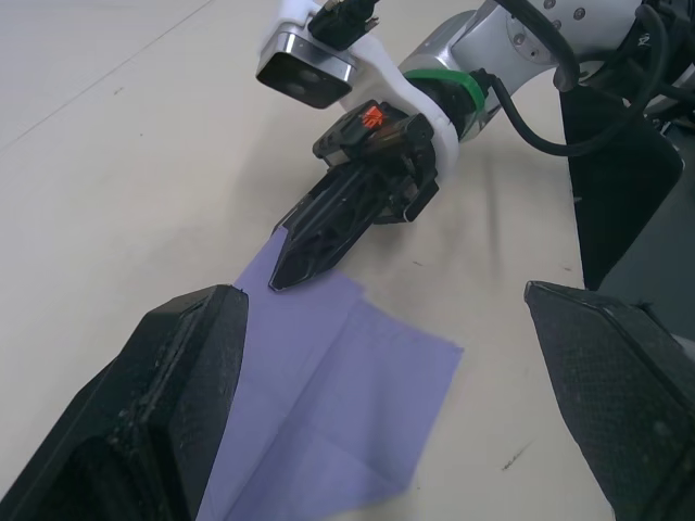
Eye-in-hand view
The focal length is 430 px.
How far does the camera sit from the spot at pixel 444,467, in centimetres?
18.6 centimetres
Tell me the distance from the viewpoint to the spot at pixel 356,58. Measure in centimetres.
18.8 centimetres
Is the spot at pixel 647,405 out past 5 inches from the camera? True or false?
false
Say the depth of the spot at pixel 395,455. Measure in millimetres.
186 millimetres
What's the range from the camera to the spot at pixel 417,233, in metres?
0.267 metres
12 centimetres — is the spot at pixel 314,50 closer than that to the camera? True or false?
false
